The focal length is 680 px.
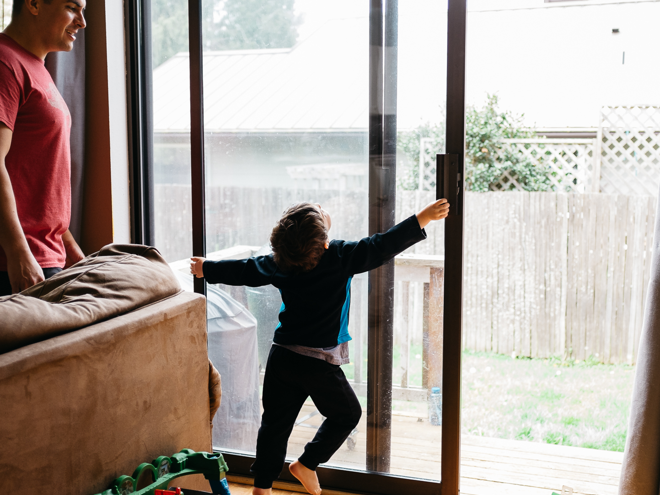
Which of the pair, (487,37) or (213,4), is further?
(487,37)

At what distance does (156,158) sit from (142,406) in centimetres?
137

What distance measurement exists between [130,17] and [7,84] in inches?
37.3

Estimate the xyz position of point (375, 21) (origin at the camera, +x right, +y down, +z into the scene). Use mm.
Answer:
(146, -728, 2189)

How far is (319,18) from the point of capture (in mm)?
2256

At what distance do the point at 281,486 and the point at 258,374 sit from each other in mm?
393

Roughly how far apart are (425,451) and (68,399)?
1.43 m

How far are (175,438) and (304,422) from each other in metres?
0.96

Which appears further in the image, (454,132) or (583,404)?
(583,404)

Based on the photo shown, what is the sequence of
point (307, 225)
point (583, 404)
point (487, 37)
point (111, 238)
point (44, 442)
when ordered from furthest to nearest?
1. point (487, 37)
2. point (583, 404)
3. point (111, 238)
4. point (307, 225)
5. point (44, 442)

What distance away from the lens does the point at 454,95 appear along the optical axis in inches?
83.1

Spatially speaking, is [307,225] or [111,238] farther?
[111,238]

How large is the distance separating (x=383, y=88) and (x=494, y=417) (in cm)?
272

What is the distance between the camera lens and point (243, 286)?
246 centimetres

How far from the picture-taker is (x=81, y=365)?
3.85 feet

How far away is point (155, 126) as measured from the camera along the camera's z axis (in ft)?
8.28

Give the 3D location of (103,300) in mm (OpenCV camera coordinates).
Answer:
(-454, 107, 1331)

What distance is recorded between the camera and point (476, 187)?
549 centimetres

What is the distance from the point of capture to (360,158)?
88.8 inches

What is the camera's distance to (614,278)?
4647mm

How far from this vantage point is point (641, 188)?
509 centimetres

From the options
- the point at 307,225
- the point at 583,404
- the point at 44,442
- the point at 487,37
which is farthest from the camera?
the point at 487,37

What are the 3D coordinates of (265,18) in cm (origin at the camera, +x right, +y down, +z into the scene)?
(-22, -79, 233)
